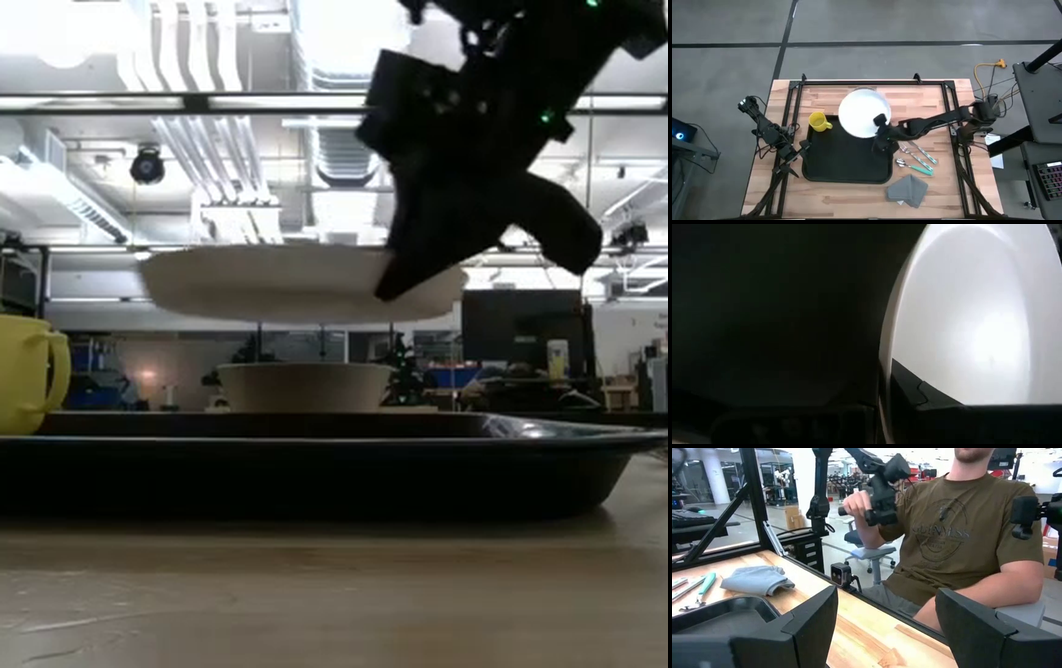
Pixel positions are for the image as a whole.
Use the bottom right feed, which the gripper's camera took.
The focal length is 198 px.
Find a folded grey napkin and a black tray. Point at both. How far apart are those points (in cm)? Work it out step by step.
Folded grey napkin: pixel (757, 579), depth ≈ 45.1 cm
Black tray: pixel (730, 612), depth ≈ 38.1 cm
Difference across the image ≈ 5.9 cm
Depth difference = 45.1 - 38.1 = 7.0 cm
Distance = √(difference across the image² + depth difference²) = √(5.9² + 7.0²) = 9.2 cm
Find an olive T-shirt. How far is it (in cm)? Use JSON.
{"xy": [964, 540], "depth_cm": 53.5}
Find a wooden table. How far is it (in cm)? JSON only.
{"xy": [867, 637], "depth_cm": 32.5}
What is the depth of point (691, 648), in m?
0.035
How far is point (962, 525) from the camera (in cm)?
53.7
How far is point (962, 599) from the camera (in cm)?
8.6
